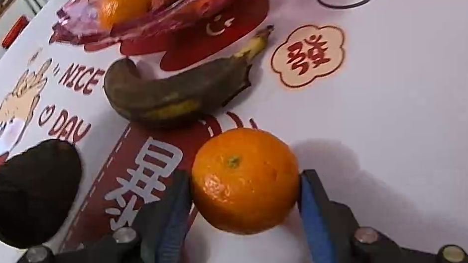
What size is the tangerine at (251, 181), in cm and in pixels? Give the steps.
Actual size: about 4.1 cm
Opposite edges: (191, 181), (298, 181)
Size in the image = 298 - 191 = 107 px
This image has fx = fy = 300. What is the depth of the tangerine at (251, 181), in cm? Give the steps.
Distance from the camera = focal length * actual size / size in the image = 300 * 4.1 / 107 = 11.5 cm
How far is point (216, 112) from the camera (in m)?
0.197
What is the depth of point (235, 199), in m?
0.104
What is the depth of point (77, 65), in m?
0.325
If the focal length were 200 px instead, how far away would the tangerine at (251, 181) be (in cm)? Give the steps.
Distance from the camera = focal length * actual size / size in the image = 200 * 4.1 / 107 = 7.7 cm
